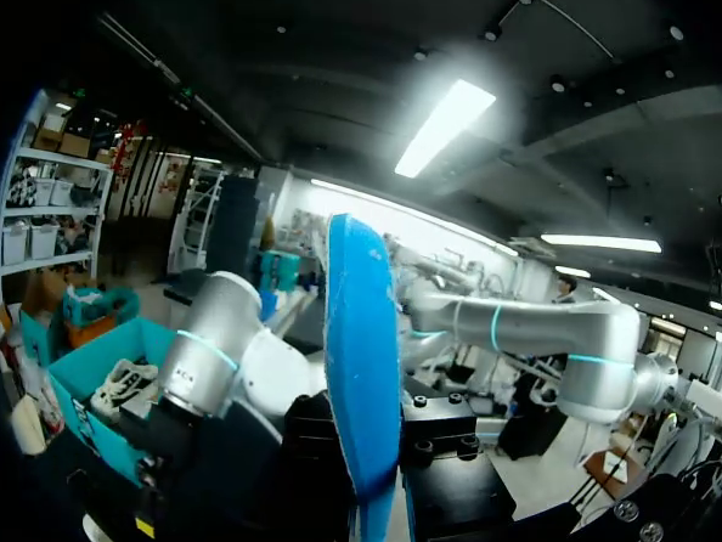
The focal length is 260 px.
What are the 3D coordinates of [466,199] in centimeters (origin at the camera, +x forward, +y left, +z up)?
(419.3, -185.2, 128.7)

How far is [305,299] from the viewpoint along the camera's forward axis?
210.5 cm

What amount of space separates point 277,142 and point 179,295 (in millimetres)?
3795

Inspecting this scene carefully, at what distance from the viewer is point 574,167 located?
1880 mm

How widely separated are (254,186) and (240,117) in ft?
8.754

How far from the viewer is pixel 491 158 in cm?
242.9

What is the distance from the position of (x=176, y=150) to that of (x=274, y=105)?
5.400ft

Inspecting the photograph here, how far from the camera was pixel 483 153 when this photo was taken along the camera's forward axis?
8.421 ft

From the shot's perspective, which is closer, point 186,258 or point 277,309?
point 277,309

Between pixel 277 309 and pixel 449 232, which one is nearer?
pixel 277 309

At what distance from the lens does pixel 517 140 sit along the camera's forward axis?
202.0 centimetres

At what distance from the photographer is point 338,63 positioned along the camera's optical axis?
1.942 m

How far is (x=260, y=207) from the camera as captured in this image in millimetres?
1730

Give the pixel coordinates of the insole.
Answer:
(364, 385)

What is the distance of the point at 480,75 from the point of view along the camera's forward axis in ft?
4.981

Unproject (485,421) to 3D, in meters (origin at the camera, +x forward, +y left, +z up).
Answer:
(1.596, -0.965, -1.179)

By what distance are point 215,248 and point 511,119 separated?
2774mm

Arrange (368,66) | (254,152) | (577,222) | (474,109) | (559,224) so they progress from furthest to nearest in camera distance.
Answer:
(254,152)
(559,224)
(577,222)
(368,66)
(474,109)
